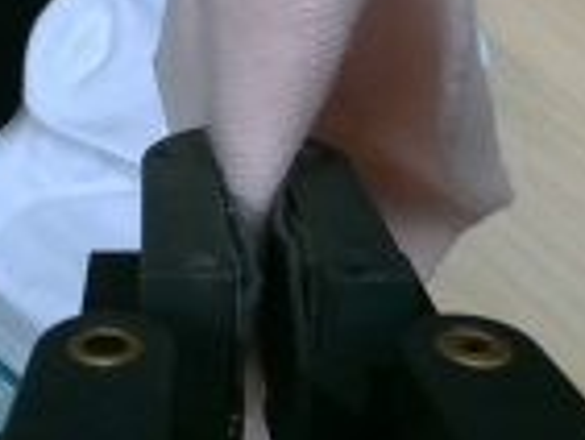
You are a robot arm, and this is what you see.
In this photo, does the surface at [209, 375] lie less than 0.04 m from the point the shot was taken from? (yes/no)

No.

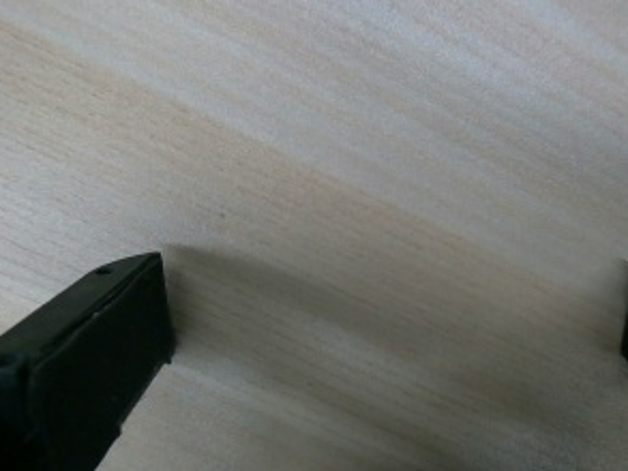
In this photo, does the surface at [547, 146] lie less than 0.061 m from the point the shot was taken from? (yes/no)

No.

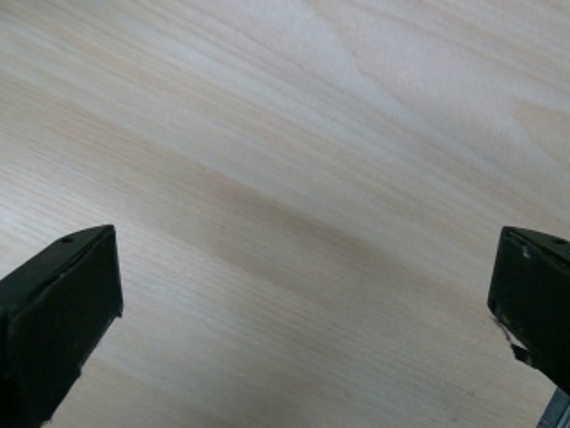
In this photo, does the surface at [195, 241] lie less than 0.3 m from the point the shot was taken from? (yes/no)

Yes.

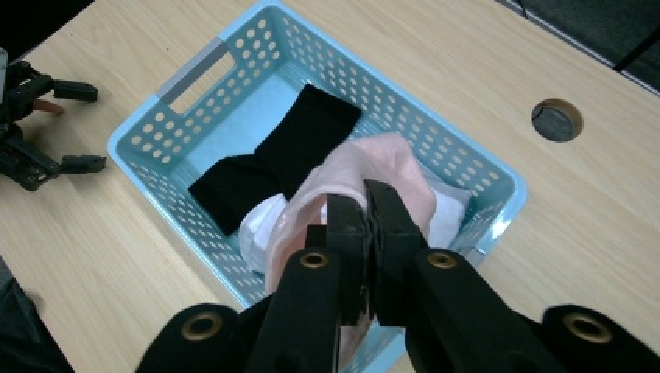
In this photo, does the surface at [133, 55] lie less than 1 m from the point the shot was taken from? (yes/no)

Yes.

